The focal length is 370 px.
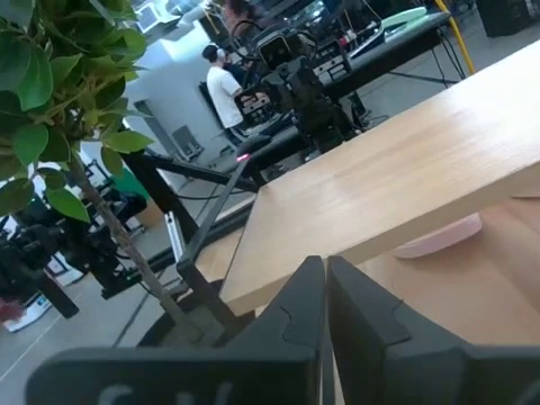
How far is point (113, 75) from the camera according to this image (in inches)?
10.47

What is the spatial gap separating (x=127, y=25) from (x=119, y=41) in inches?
0.72

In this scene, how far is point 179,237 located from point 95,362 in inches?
30.74

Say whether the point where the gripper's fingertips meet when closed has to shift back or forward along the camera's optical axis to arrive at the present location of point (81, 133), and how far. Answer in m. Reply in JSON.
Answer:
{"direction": "forward", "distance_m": 0.153}

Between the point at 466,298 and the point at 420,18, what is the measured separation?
3.000 ft

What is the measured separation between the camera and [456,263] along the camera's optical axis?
1.111 ft

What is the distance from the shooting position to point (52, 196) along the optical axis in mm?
255

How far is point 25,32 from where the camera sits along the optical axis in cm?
20.5

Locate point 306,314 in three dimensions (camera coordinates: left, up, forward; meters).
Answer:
(-0.007, -0.021, 0.069)

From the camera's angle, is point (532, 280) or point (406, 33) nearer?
point (532, 280)

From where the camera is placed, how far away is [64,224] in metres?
0.827

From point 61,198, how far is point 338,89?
87.2 centimetres

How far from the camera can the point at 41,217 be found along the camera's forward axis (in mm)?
802

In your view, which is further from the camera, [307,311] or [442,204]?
[442,204]

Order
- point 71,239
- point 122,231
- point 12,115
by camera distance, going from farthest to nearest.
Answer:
1. point 71,239
2. point 122,231
3. point 12,115

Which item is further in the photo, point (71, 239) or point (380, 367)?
point (71, 239)

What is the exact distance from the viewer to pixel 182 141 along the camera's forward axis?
12.010ft

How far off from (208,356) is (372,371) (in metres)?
0.041

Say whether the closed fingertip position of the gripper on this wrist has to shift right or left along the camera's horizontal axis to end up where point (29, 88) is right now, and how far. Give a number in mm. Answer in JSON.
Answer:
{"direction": "left", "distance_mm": 144}

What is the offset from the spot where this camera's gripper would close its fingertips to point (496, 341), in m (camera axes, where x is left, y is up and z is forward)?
(-0.145, -0.080, 0.141)

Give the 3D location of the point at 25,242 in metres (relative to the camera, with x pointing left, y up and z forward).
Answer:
(0.486, -0.080, 0.756)

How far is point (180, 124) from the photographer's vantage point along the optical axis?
3616 millimetres

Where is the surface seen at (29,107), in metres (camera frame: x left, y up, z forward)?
(0.125, 0.050, 0.198)

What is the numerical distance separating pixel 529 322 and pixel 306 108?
52.5cm

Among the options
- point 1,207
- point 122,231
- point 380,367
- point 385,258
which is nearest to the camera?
point 380,367

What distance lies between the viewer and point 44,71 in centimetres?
20.7

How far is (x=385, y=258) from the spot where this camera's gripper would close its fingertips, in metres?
0.326
